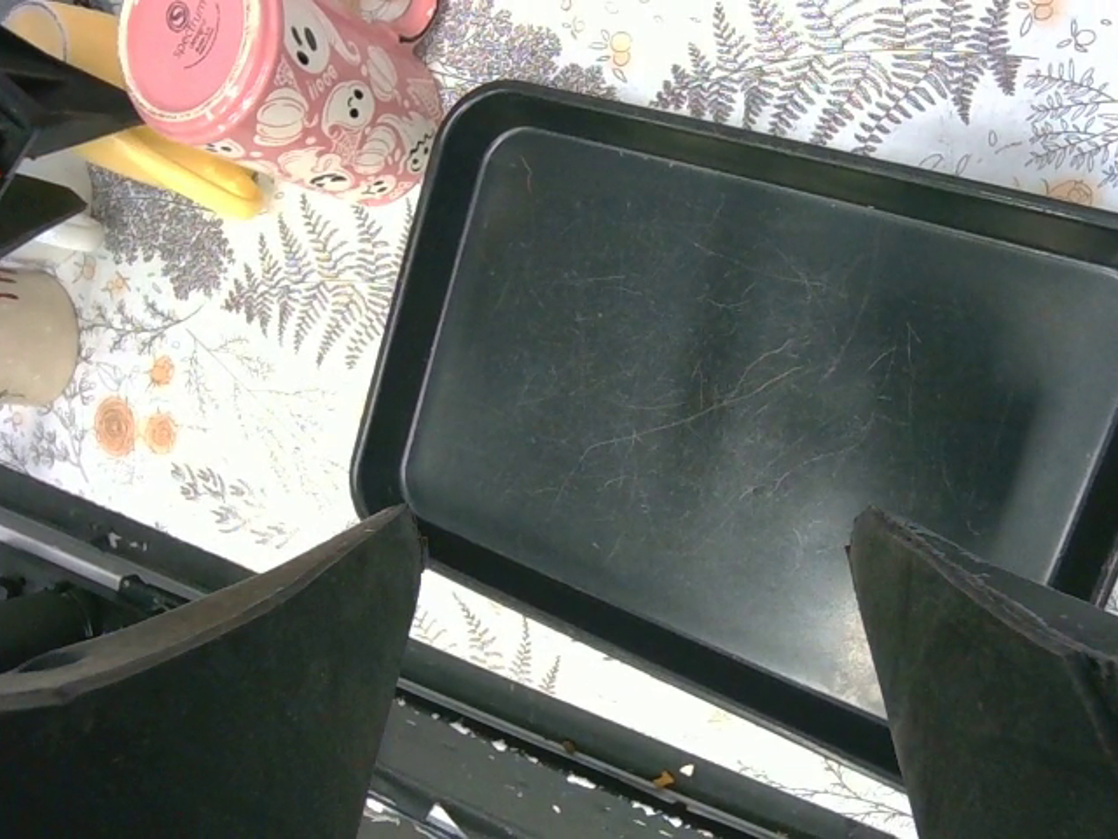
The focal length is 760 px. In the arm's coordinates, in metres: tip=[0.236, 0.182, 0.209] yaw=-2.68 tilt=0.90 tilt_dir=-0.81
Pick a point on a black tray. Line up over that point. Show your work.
Black tray: pixel (469, 158)
Going straight down, the gripper lands at: (796, 457)
Offset right in the picture ~ -0.162 m
Offset up in the picture ~ 0.149 m
Picture right, in the arm's axes = (cos(yaw), sin(yaw)) = (cos(-2.68), sin(-2.68)) = (-0.895, -0.445)
Picture up, in the arm's axes = (-sin(yaw), cos(yaw)) = (0.445, -0.895)
Move = offset right * picture right + offset up * picture up = -0.162 * (-0.895, -0.445) + 0.149 * (0.445, -0.895) = (0.211, -0.061) m
Goal = tip + move = (0.236, 0.182) + (0.211, -0.061) = (0.447, 0.121) m
Distance to move = sqrt(0.211**2 + (-0.061)**2) = 0.220 m
Lined up before moving (within 0.02 m)? 0.220 >= 0.02, so no
